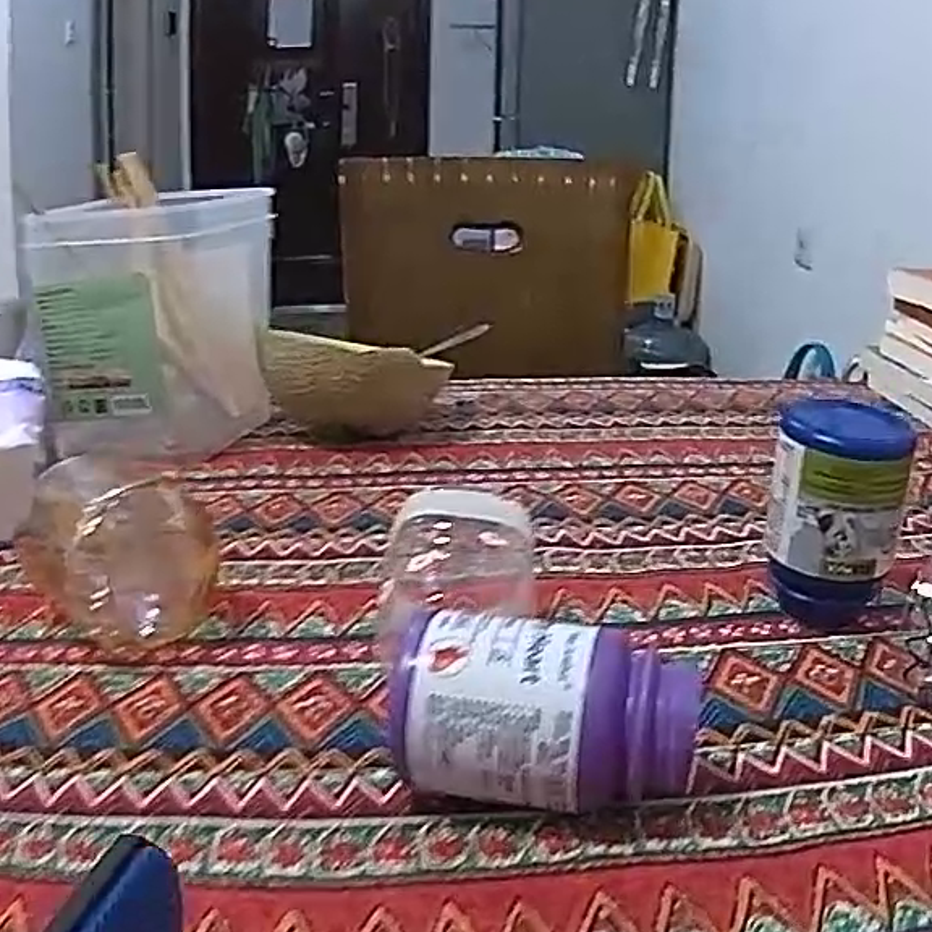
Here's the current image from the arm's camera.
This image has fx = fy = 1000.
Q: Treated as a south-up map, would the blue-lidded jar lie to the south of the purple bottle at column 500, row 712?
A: yes
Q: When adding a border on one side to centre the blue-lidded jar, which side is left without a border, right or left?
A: left
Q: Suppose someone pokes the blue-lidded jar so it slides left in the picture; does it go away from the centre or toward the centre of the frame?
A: toward the centre
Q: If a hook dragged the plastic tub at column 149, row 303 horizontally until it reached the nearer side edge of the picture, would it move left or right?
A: left
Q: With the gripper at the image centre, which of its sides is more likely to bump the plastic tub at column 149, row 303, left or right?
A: left
